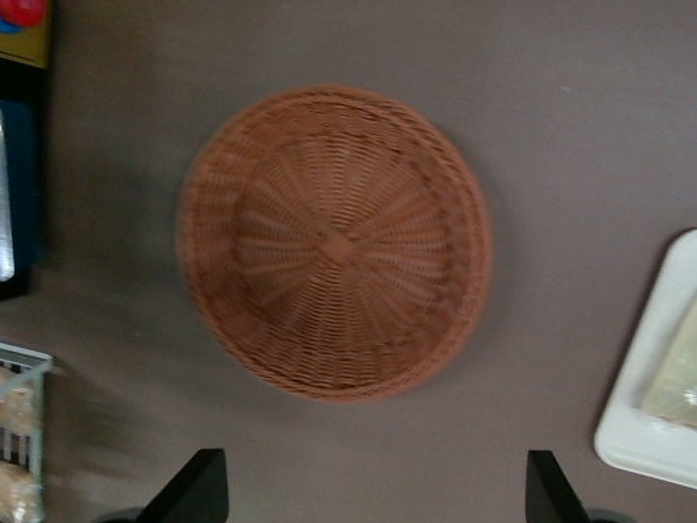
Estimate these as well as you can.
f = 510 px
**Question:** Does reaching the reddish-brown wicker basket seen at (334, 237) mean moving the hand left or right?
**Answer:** left

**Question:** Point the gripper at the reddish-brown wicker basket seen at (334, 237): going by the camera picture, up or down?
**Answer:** up

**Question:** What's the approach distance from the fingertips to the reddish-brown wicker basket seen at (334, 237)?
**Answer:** ~35.3 centimetres

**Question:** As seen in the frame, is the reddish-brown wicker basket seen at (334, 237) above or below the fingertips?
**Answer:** above

